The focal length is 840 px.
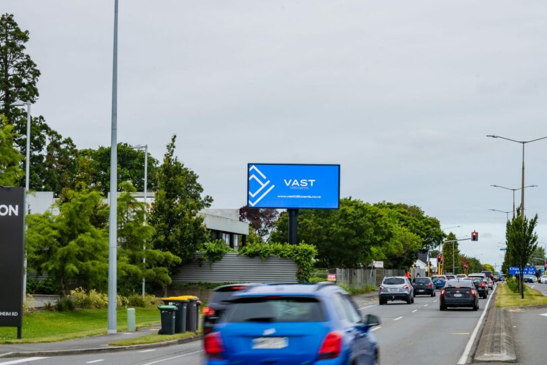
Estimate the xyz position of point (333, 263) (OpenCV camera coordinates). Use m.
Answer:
(5.03, 6.78, 70.39)

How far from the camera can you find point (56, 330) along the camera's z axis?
92.9ft

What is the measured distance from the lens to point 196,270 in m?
53.7

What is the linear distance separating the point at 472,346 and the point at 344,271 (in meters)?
45.3

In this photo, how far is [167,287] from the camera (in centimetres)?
5337

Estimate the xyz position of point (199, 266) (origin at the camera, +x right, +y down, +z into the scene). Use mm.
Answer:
(-4698, 5343, 53573)

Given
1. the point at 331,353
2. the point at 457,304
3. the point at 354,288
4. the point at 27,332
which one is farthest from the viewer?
the point at 354,288

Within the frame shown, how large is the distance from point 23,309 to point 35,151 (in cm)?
4231

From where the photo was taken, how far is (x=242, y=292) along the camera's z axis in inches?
396

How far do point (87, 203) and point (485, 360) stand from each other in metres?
21.9

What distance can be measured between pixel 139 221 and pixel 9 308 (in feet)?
59.3

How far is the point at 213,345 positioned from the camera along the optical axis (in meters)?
9.72

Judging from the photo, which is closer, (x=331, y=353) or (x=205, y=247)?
(x=331, y=353)

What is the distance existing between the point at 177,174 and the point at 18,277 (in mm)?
23481

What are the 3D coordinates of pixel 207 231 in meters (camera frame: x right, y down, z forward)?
(-4.35, 3.24, 55.76)

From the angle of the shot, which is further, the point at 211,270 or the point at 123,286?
the point at 211,270

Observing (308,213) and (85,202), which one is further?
(308,213)

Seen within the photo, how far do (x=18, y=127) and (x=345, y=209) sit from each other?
2734cm

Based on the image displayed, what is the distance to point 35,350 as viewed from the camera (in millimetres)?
19883

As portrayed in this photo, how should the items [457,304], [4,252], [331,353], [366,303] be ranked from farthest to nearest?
[366,303] > [457,304] > [4,252] > [331,353]

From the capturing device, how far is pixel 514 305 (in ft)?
139

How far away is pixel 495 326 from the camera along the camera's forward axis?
87.2 ft

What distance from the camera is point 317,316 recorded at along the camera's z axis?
9700mm
